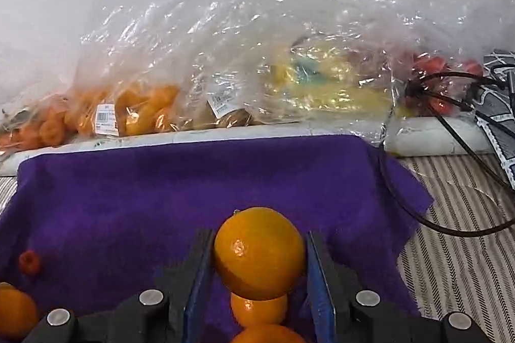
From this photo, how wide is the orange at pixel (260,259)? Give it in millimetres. Somewhere near 32 millimetres.
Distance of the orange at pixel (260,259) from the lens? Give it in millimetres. That's 101 millimetres.
